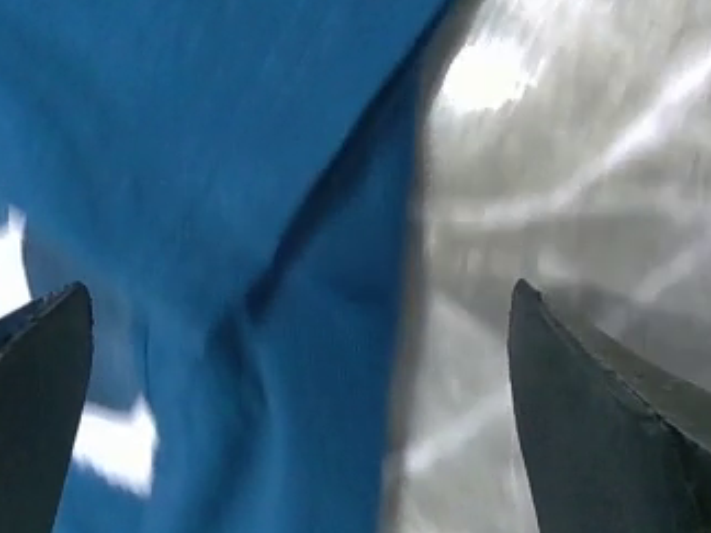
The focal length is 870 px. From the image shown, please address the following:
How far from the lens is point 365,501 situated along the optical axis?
18.8 cm

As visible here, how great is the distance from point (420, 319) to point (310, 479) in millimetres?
48

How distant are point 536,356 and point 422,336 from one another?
0.042 meters

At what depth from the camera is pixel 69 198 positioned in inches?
7.69

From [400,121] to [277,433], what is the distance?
0.256 ft

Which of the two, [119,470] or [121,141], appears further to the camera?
[119,470]

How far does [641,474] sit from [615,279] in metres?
0.061

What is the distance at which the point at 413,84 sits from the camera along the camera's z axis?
151mm

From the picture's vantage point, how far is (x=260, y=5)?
0.158 metres

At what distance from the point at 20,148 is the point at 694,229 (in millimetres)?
147

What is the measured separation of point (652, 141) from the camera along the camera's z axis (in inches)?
5.25

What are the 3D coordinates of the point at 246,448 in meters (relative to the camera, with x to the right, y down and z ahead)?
(-0.025, 0.041, 0.201)

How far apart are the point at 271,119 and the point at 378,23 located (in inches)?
1.21

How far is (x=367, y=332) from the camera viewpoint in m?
0.173

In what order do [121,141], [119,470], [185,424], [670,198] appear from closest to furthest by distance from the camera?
1. [670,198]
2. [121,141]
3. [185,424]
4. [119,470]

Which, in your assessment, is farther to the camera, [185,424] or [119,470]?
[119,470]

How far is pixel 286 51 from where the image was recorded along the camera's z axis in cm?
16.0

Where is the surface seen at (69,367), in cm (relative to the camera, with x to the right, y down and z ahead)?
(-4.5, 1.6, 13.6)

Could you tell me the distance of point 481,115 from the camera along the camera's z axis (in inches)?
5.82

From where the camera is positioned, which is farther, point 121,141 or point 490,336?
point 121,141

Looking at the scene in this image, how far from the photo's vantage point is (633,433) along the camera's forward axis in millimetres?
90

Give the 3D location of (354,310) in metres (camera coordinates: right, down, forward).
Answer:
(0.000, 0.008, 0.172)

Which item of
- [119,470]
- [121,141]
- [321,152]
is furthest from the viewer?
[119,470]
